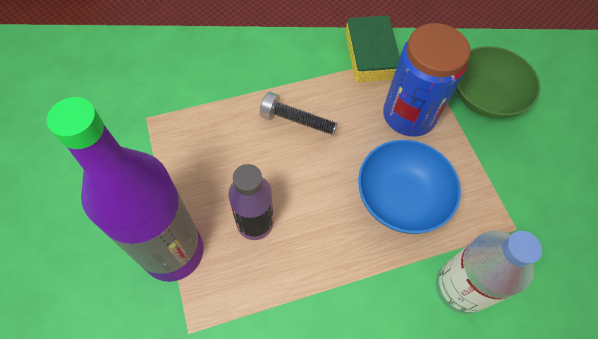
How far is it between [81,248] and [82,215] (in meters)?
0.044

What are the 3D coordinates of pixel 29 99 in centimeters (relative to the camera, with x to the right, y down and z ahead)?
(-38.9, -10.0, 66.0)

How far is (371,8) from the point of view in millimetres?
1630

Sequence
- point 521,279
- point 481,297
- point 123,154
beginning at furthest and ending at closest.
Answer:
point 481,297, point 521,279, point 123,154

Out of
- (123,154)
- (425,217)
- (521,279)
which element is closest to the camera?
(123,154)

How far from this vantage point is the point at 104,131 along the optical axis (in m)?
0.315

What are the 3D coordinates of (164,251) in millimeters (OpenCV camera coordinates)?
(-133, 81, 454)

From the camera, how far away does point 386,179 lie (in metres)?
0.613

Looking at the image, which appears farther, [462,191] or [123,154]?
[462,191]

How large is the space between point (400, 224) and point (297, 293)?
0.156 meters

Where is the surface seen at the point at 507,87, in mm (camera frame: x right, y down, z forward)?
(313, -123, 686)

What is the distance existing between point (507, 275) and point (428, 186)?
0.649 feet

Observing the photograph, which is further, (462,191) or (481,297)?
(462,191)

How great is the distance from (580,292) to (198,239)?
46.7 centimetres

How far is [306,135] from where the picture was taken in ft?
2.117

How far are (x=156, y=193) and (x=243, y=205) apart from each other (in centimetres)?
11.8

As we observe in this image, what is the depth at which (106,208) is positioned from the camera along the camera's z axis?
36.6cm

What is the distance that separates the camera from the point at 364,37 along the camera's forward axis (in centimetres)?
68.7

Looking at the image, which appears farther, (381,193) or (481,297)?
(381,193)

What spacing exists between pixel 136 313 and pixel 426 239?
1.194 feet

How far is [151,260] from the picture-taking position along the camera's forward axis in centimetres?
46.6

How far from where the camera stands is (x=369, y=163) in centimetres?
59.7

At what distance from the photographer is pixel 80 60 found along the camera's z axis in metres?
0.695
